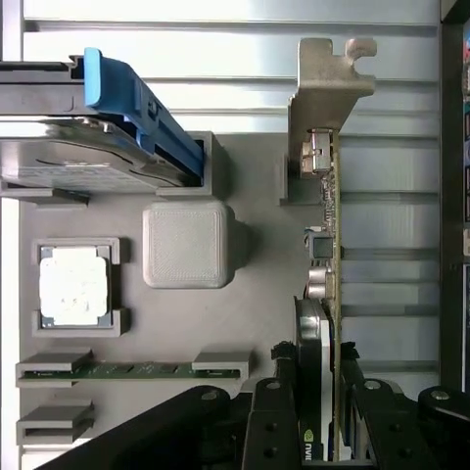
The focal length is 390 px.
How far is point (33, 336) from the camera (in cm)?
26.4
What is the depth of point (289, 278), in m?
0.267
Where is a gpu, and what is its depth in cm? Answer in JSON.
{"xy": [324, 244], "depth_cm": 14.8}
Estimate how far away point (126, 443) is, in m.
0.079
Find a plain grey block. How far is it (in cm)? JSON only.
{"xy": [187, 244], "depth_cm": 12.4}
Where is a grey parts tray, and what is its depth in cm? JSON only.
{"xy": [256, 322], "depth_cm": 26.6}
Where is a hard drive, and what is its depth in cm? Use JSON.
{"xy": [60, 147], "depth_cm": 13.0}
